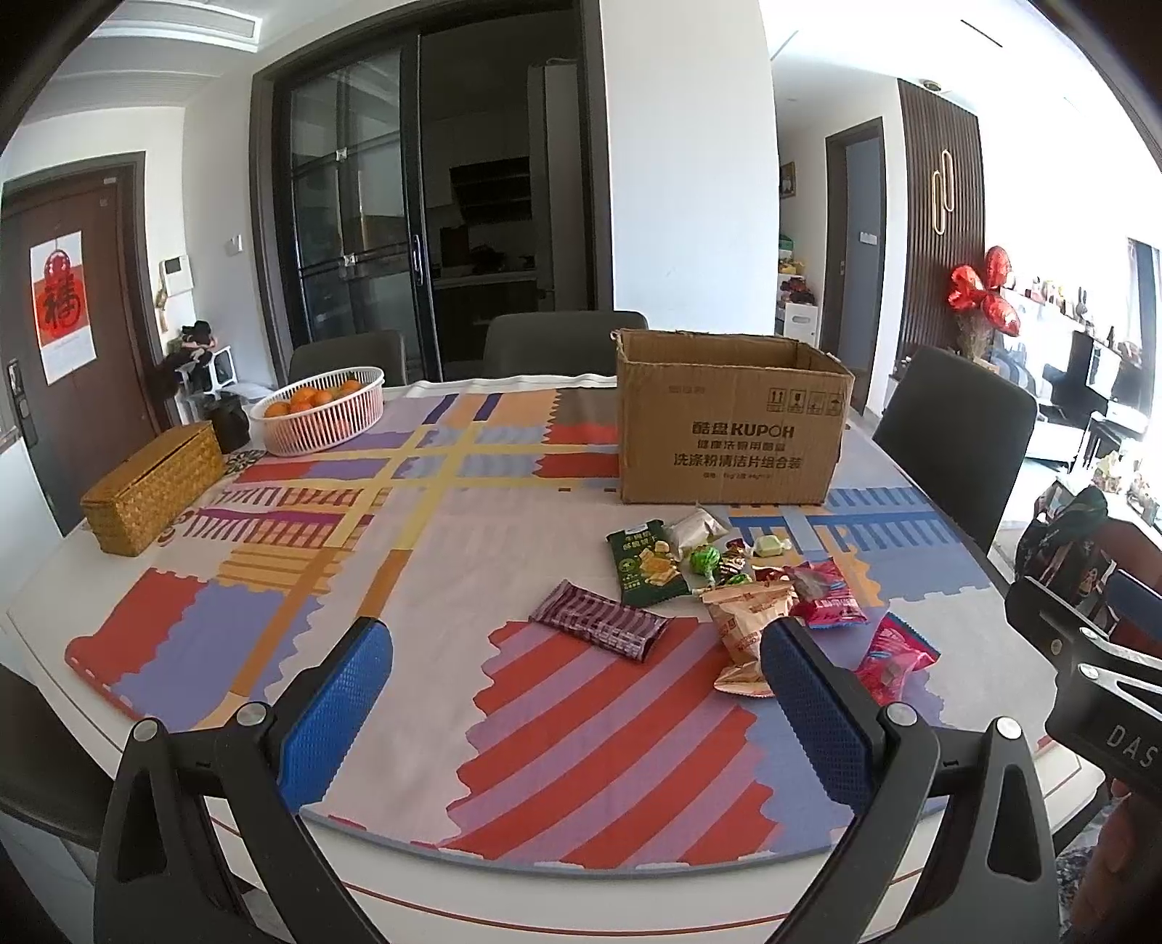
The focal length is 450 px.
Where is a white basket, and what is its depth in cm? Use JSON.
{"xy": [320, 428], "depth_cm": 61.3}
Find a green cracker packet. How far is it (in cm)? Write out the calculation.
Position in the image: (647, 568)
Opposite edges: (618, 573), (672, 556)
Size in the image = √((672 − 618)² + (573 − 556)²) = 57 px
Real size ≈ 4.7 cm
Distance = focal length × real size / size in the image = 450 × 4.7 / 57 = 37.1 cm
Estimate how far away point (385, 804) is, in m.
0.199
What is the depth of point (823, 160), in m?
2.458
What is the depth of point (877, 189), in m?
2.117
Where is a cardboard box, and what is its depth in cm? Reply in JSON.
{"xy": [720, 417], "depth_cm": 39.9}
